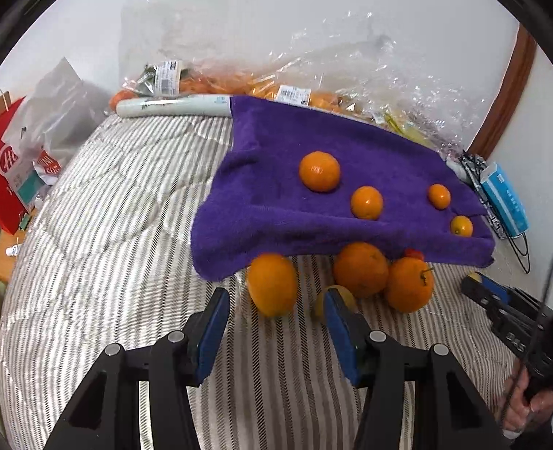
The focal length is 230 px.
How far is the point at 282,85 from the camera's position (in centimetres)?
33.0

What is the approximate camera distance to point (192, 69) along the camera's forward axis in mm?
294

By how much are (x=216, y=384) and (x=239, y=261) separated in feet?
0.27

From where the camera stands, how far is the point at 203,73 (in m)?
0.31

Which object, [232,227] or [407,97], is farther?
[407,97]

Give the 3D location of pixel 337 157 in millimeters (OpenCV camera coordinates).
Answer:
(78, -86, 270)

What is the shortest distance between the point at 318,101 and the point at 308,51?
0.11 m

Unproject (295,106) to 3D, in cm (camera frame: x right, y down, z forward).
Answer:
(2.5, -16.2, 27.5)

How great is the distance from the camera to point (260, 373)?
0.375 ft

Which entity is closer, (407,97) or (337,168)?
(337,168)

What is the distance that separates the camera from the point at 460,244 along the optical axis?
181 millimetres

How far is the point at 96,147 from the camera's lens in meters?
0.22

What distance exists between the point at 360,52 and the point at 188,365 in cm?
49.2

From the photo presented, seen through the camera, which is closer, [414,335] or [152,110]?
[414,335]

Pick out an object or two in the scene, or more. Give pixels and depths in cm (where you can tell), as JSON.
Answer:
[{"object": "purple towel", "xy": [280, 136], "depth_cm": 26.0}, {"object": "red paper bag", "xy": [7, 165]}]

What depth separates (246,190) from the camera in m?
0.15

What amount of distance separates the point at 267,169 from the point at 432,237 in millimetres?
163

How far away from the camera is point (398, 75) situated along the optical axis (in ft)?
1.05
